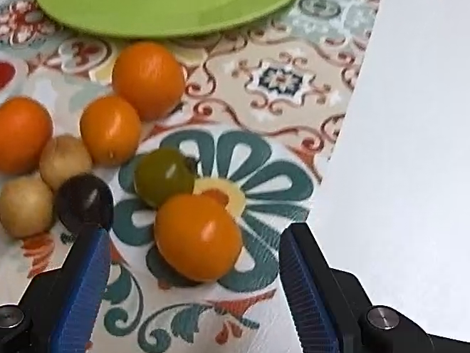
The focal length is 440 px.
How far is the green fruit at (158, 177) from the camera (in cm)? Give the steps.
Physical size ≈ 2.7 cm
Endpoints: (135, 188), (191, 162)
Apparent size = sqrt((191 - 135)^2 + (188 - 162)^2) = 62 px
Distance from the camera = focal length * physical size / apparent size = 440 * 2.7 / 62 = 19.2 cm
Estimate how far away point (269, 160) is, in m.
0.22
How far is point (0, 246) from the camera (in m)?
0.19
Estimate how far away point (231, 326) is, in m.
0.16
